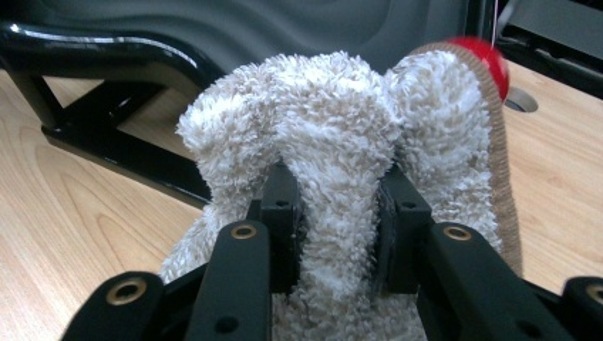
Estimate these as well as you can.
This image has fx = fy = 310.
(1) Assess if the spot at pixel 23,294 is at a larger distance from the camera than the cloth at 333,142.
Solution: Yes
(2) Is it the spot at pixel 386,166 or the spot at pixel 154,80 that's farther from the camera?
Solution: spot at pixel 154,80
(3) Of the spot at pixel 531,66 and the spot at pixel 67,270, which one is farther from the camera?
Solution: spot at pixel 531,66
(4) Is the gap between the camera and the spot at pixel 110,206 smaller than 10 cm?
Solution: No
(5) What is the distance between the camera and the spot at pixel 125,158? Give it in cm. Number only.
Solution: 23.3
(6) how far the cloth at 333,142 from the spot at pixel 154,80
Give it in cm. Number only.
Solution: 13.2
